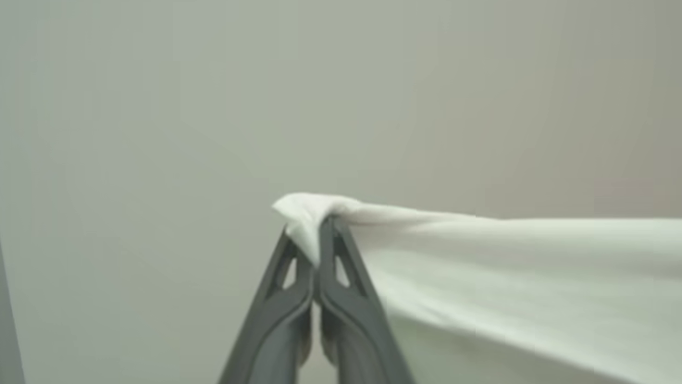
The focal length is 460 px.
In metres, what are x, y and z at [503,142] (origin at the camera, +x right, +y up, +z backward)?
(0.097, 0.030, -0.283)

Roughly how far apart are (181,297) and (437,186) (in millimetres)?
181

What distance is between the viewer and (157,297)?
0.293m

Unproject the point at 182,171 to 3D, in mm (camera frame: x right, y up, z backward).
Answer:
(-100, 13, -278)

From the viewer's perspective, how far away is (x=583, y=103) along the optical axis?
0.281 m

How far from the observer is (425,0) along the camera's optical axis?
0.872 feet

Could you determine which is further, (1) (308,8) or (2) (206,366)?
(2) (206,366)

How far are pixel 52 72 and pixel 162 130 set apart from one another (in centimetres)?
7.6

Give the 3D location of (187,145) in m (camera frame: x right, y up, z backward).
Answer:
(-0.096, 0.029, -0.275)

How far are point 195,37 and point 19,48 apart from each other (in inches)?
4.37

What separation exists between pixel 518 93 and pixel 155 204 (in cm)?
23.3

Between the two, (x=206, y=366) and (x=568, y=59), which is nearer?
(x=568, y=59)

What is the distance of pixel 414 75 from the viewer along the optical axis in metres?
0.273

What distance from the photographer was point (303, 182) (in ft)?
0.953

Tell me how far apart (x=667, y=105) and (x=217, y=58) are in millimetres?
269

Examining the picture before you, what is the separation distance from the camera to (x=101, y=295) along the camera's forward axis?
0.292m

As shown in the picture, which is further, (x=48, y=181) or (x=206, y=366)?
(x=206, y=366)

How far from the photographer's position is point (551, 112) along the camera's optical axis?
281 mm

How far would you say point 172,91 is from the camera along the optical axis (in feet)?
0.881

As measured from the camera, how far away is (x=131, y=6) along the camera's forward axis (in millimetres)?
258

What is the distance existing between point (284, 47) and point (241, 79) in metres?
0.032
